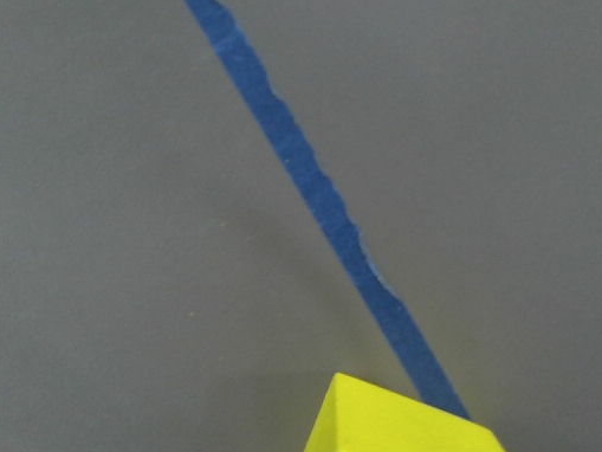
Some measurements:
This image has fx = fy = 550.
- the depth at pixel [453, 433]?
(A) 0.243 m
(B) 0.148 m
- (B)
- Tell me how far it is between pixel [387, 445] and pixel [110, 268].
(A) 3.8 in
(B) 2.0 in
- (A)
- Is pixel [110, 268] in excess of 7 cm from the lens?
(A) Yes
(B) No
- (A)
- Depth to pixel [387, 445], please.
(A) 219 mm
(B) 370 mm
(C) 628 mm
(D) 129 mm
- (D)
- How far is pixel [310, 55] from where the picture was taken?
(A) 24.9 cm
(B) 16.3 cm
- (B)
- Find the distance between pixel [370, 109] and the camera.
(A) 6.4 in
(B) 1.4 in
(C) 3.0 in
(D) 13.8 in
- (A)
